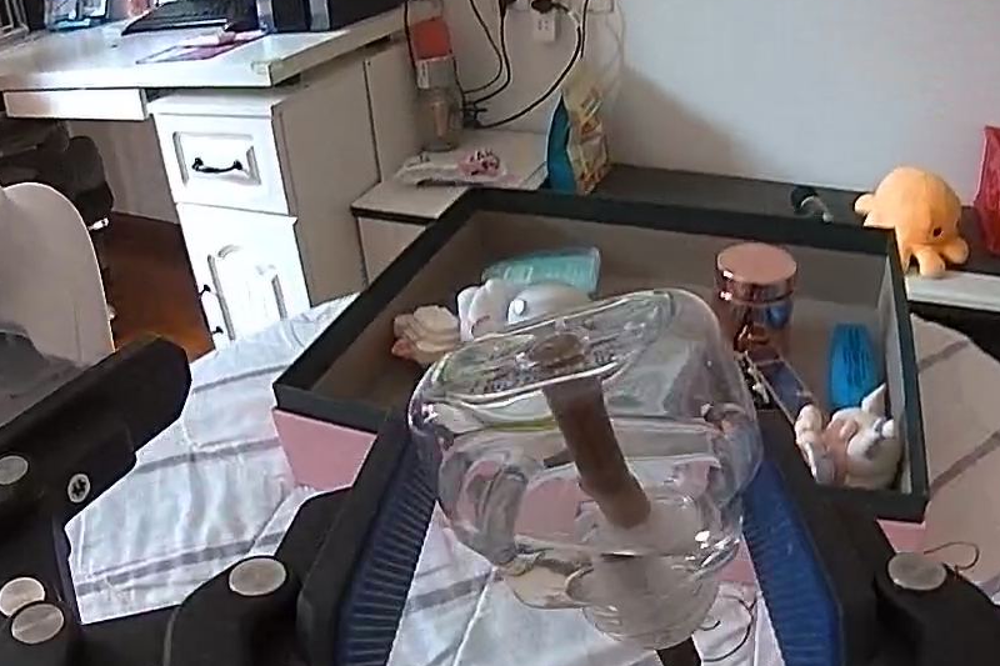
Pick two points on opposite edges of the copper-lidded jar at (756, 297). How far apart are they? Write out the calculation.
True span ~ 4.3 cm
Opposite edges: (716, 294), (793, 301)
Apparent span = sqrt((793 - 716)**2 + (301 - 294)**2) = 77 px
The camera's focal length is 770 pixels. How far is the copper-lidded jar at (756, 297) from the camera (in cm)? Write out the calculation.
Depth = focal length * true span / apparent span = 770 * 4.3 / 77 = 43.0 cm
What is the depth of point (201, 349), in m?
1.650
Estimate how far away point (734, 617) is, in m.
0.273
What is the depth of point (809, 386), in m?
0.401
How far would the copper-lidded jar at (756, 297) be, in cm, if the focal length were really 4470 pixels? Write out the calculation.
Depth = focal length * true span / apparent span = 4470 * 4.3 / 77 = 249.6 cm
